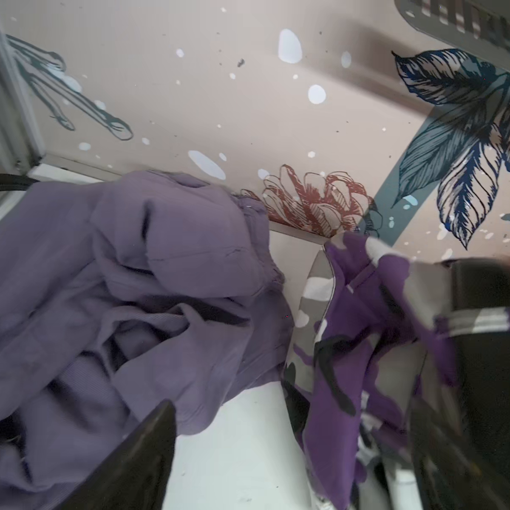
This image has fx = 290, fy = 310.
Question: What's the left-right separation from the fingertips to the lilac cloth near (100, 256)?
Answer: 8.1 in left

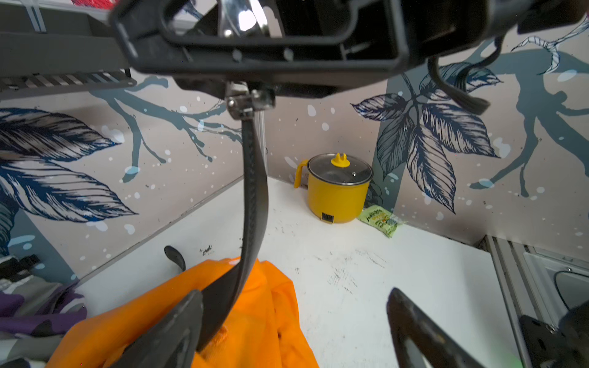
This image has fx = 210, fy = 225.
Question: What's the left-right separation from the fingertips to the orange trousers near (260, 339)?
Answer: 1.6 in left

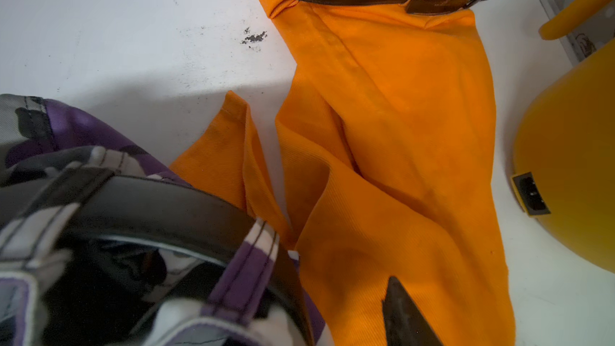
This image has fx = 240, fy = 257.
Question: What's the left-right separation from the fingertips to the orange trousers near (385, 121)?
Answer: 1.5 in right

